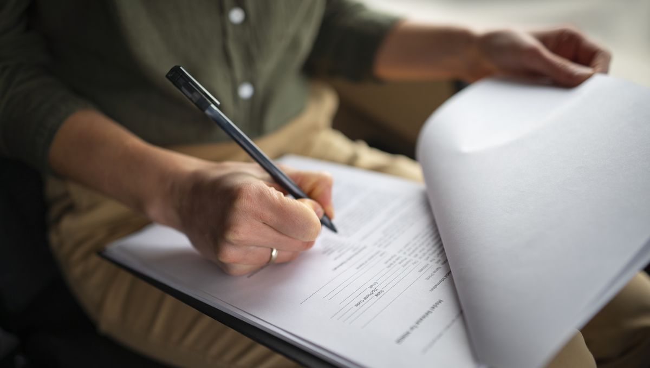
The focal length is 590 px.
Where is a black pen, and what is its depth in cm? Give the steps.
Pixel: (234, 132)
Opposite edges: (170, 69), (335, 231)
Size in pixels = √((335 − 170)² + (231 − 69)²) = 231 px
Real size ≈ 13.3 cm
Distance = focal length × real size ÷ size in pixels = 590 × 13.3 ÷ 231 = 34.0 cm
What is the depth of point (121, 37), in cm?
40.9
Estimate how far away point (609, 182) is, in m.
0.304
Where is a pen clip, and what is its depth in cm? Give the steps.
Pixel: (191, 88)
Opposite edges: (169, 69), (217, 106)
Size in pixels = √((217 − 169)² + (106 − 69)²) = 61 px
Real size ≈ 3.4 cm
Distance = focal length × real size ÷ size in pixels = 590 × 3.4 ÷ 61 = 32.9 cm
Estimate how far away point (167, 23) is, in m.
0.418
